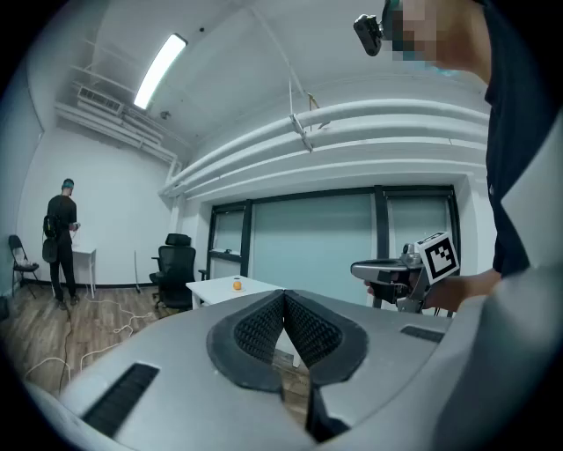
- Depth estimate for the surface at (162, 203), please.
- 237.7 cm
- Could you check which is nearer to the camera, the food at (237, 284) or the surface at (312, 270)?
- the food at (237, 284)
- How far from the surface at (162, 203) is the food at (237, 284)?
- 289.5 cm
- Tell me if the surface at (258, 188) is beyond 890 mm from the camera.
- yes
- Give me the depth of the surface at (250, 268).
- 190.4 cm
